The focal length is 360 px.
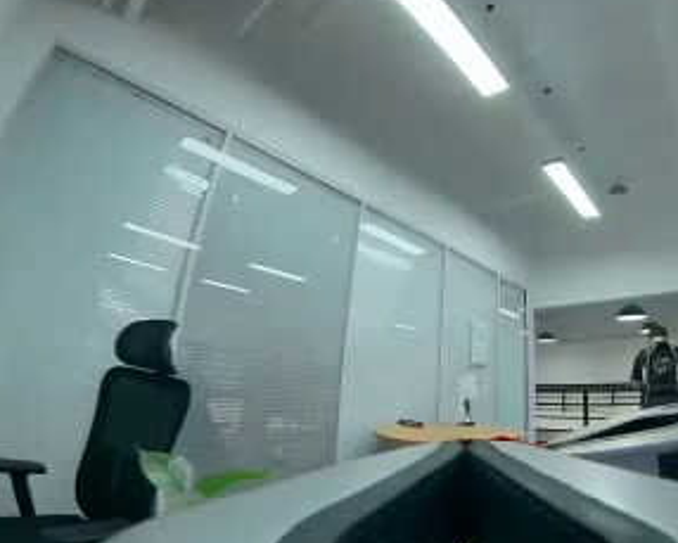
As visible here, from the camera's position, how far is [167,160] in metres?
1.97

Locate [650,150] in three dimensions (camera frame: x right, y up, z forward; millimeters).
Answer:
(3422, 1429, 2897)

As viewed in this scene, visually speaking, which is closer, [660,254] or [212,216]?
[212,216]

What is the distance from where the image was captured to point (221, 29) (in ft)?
7.26

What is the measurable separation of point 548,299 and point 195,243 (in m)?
4.53

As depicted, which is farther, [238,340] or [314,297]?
[314,297]

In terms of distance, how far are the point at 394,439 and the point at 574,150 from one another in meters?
3.60

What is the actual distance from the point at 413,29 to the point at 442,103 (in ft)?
2.75

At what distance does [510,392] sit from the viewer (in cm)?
373.2

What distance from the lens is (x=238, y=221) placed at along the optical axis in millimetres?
2182

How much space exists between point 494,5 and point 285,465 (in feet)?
11.54

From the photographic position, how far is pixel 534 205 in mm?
4302

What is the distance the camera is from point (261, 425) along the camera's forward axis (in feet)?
6.80

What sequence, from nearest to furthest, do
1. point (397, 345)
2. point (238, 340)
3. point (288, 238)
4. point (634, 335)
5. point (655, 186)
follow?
point (238, 340) → point (288, 238) → point (397, 345) → point (655, 186) → point (634, 335)

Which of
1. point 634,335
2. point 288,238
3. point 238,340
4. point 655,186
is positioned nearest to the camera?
point 238,340

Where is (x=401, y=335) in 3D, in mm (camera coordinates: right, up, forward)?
(484, -515, 2816)

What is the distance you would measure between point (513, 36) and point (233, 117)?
7.343 feet

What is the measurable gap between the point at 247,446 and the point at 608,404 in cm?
530.8

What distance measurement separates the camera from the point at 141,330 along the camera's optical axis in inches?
51.39

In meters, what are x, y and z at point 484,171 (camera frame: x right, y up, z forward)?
(1.716, 1.234, 3.988)

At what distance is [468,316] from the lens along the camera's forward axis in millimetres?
3427

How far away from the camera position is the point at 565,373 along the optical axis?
16.936 feet

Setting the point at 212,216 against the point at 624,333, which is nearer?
the point at 212,216
